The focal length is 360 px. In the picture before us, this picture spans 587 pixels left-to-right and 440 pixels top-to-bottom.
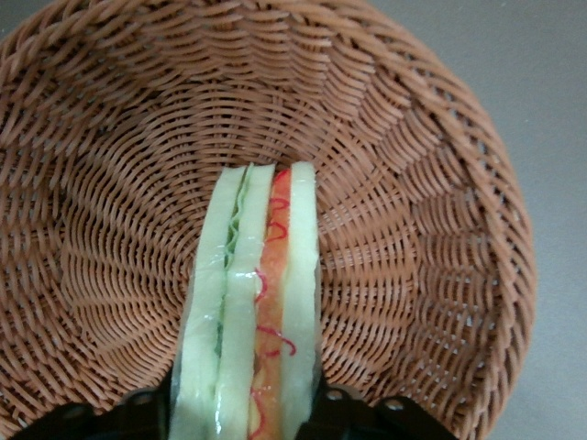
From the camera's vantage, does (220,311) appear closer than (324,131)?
Yes

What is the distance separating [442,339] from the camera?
18.5 cm

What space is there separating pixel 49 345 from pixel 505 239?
0.254 m

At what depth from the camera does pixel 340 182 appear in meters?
0.189

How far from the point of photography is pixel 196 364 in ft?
0.390

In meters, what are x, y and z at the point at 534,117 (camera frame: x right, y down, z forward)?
(0.129, -0.058, 0.191)

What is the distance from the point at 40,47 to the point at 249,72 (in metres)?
0.090

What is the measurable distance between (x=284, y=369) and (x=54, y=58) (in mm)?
164

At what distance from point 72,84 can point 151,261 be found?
101 mm

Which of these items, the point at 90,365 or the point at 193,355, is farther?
the point at 90,365

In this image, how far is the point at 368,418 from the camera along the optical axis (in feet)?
0.325

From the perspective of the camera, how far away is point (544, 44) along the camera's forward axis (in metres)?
0.184

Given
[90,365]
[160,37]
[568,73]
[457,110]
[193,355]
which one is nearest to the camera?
[193,355]

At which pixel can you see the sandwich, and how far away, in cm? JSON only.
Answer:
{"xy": [252, 321], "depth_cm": 12.6}

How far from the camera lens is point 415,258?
0.197m

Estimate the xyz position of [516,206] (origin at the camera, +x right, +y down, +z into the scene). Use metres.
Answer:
(0.091, -0.007, 0.145)

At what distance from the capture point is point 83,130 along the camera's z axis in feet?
0.627

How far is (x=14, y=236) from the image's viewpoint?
196 mm
